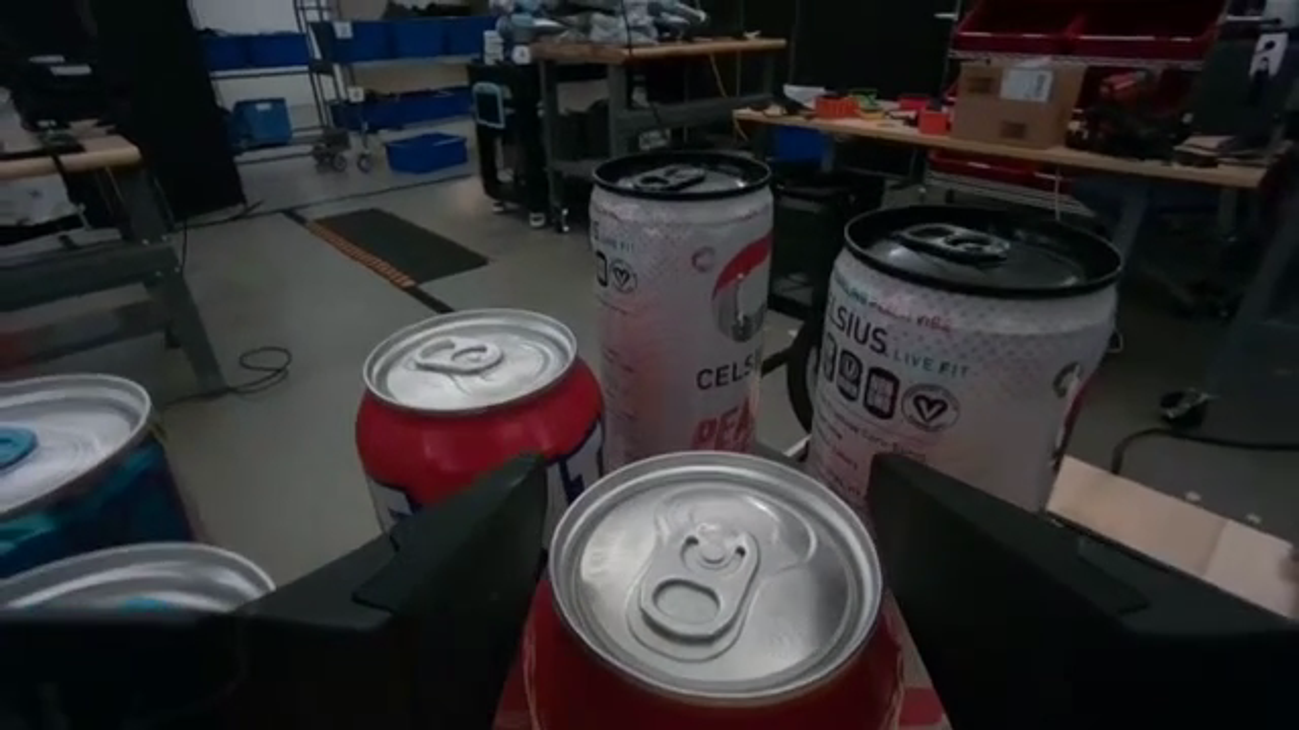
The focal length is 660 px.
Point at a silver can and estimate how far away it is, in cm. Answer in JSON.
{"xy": [678, 201], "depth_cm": 18.0}
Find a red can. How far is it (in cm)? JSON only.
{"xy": [480, 382], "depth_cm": 15.7}
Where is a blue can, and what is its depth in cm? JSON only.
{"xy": [92, 499], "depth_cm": 11.0}
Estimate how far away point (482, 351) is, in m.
0.167
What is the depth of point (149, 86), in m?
3.422
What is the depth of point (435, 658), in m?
0.066
